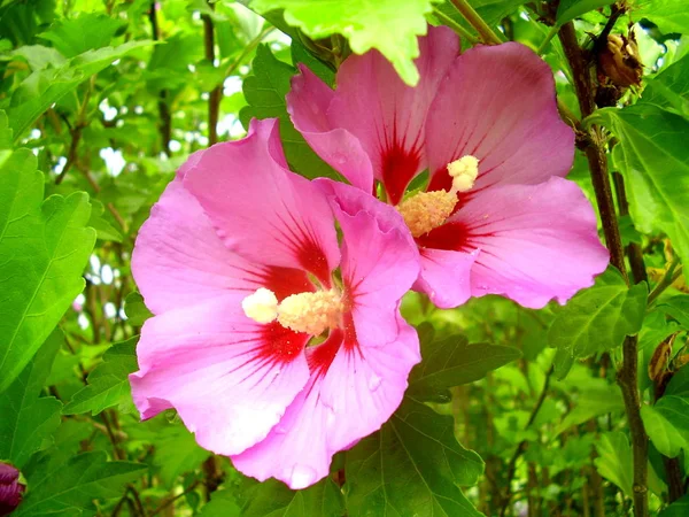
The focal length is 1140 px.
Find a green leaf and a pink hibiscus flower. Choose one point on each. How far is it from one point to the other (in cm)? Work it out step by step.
Green leaf: pixel (59, 83), depth: about 37.5 cm
Pink hibiscus flower: pixel (271, 309), depth: about 33.5 cm
Difference in the image plane: about 10.3 cm
Depth difference = 37.5 - 33.5 = 4.0 cm
Distance = sqrt(difference in the image plane^2 + depth difference^2) = sqrt(10.3^2 + 4.0^2) = 11.0 cm
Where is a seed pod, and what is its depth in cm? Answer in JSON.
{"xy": [620, 62], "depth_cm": 33.5}
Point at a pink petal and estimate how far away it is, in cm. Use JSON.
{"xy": [333, 407], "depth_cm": 30.7}
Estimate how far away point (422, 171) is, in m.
0.353
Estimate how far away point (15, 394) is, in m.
0.387
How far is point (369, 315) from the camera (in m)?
0.308
